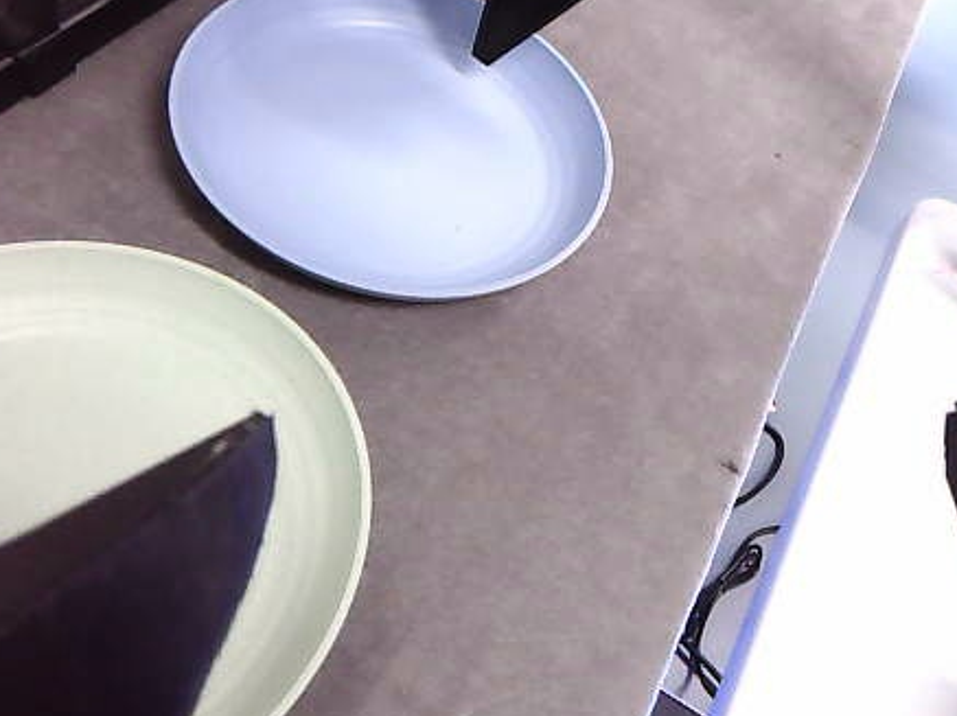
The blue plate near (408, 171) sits 0.352 metres from the gripper's fingertips.
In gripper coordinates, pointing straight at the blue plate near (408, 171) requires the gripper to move down.
